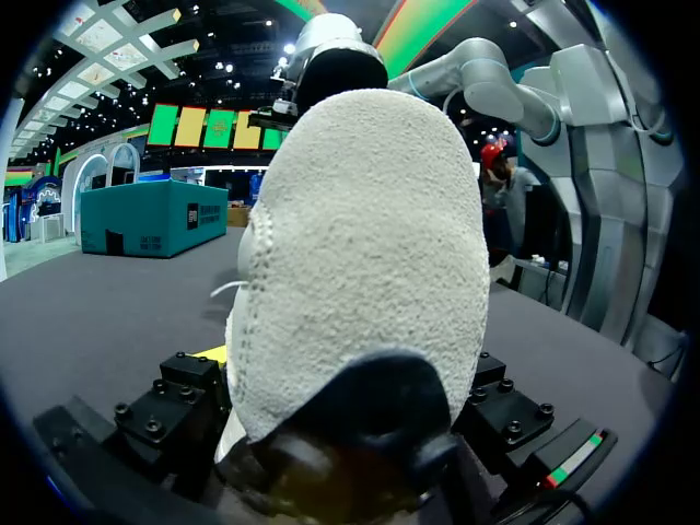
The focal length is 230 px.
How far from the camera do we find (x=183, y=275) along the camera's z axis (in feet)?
0.871

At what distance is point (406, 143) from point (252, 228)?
42 mm

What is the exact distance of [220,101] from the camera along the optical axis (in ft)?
12.549

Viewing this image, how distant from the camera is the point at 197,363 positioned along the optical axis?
0.063 meters

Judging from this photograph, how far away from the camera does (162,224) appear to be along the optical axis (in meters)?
0.315

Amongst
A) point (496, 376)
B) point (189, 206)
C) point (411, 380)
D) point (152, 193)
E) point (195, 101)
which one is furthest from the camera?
point (195, 101)

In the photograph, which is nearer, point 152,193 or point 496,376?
point 496,376

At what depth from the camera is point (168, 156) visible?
384.1 centimetres

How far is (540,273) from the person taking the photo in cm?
81.3

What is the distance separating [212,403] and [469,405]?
83 millimetres

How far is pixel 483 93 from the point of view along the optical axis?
313 mm

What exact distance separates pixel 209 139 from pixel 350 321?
5656 mm

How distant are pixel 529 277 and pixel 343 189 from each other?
1268mm

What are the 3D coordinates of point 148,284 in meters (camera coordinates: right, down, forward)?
(-0.242, 0.029, 0.212)

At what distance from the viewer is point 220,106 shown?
386.8 cm

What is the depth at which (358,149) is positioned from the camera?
1.93 inches

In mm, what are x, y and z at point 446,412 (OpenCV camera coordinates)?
(24, 35, 42)

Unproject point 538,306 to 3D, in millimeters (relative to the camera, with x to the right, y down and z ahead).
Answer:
(302, 69, 257)

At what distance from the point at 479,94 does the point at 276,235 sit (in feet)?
1.731

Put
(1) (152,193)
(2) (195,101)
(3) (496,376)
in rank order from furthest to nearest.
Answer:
(2) (195,101) → (1) (152,193) → (3) (496,376)

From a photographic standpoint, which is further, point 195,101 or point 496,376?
point 195,101

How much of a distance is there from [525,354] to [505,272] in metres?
2.190

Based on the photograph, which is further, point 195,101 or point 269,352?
point 195,101
